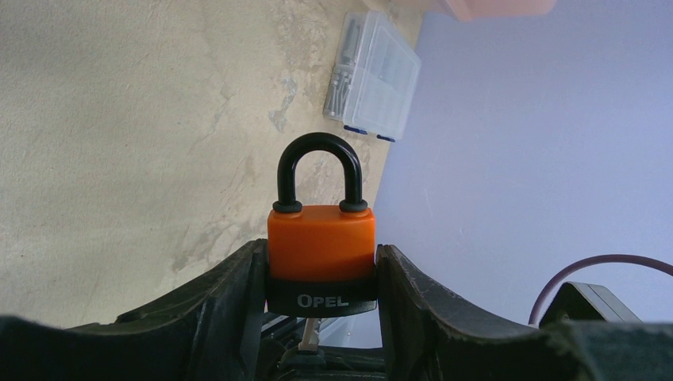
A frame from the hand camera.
Figure out the depth difference between point (584, 317) and the closer point (394, 255)
(in cm) Digits only. -> 5.9
Figure out the depth difference between point (378, 159) and the closer point (283, 139)
(in cm) Digits only. -> 27.2
Figure out the depth difference between point (422, 221) and the closer point (252, 220)
(in cm) Digits only. -> 33.3
